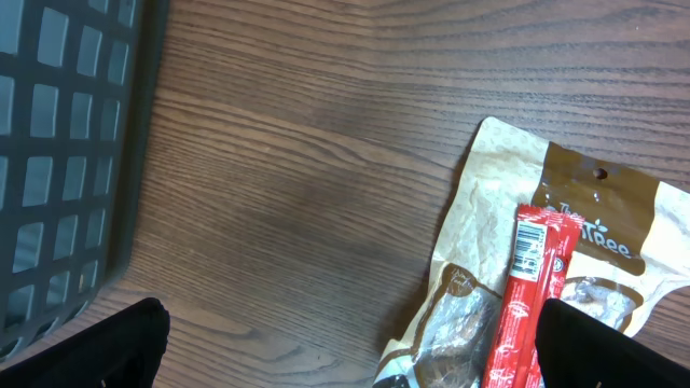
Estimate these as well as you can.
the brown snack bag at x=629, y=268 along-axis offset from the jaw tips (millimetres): 94
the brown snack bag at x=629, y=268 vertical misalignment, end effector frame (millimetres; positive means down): +57
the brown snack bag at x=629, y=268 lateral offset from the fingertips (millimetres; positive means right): +168
